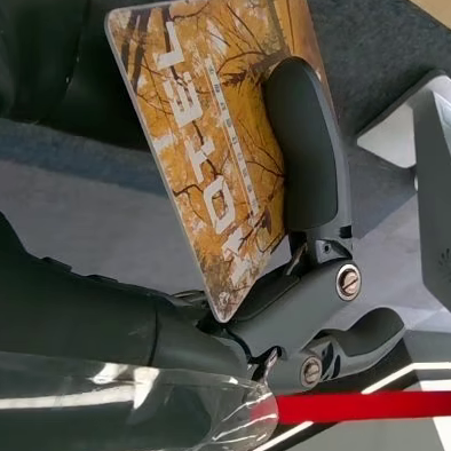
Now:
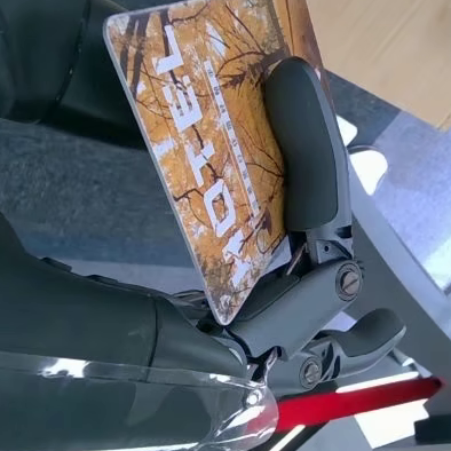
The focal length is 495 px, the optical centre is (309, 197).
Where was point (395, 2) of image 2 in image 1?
out of view
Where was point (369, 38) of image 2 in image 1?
out of view
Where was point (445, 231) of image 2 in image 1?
out of view
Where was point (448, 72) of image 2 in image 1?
out of view
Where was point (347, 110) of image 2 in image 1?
out of view
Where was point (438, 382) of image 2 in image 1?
out of view
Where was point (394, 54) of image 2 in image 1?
out of view
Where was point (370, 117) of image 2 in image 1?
out of view
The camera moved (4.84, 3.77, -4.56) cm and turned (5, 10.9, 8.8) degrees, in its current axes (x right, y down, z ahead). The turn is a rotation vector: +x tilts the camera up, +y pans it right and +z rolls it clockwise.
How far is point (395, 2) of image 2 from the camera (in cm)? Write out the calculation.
In image 1: out of view, so can't triangulate
Estimated depth ≈ 40.7 cm
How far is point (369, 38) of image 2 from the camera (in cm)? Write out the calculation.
In image 1: out of view, so can't triangulate
Estimated depth ≈ 41.9 cm
